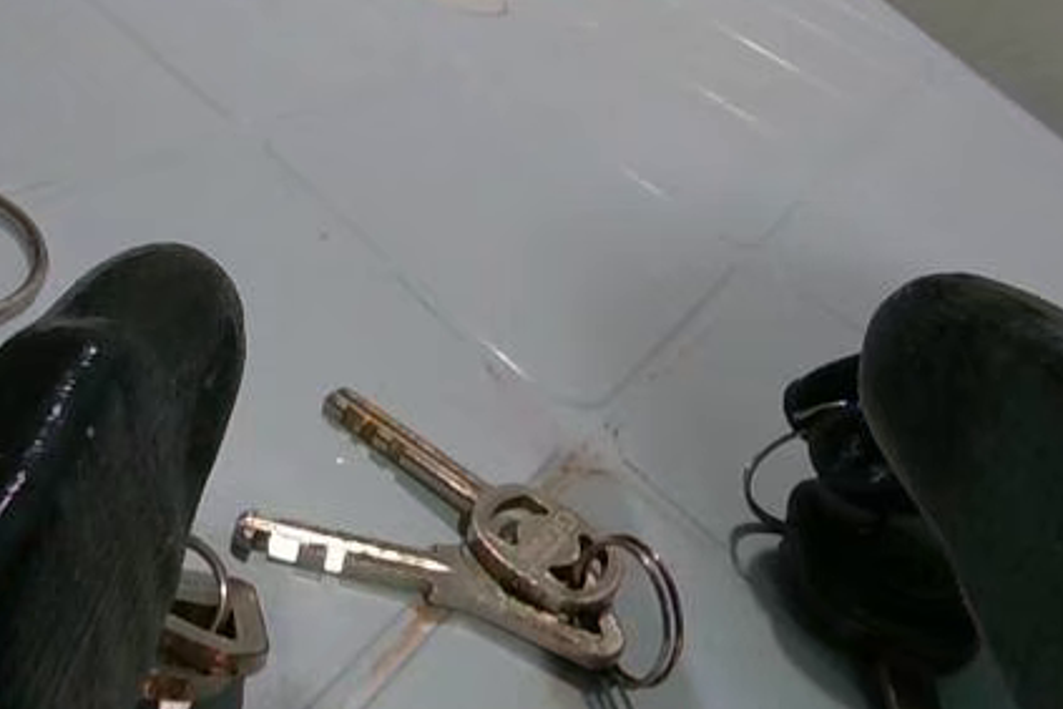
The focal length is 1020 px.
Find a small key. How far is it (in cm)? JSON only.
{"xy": [441, 571], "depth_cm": 15.2}
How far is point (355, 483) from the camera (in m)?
0.163
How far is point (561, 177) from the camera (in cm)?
28.8
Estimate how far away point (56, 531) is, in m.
0.063
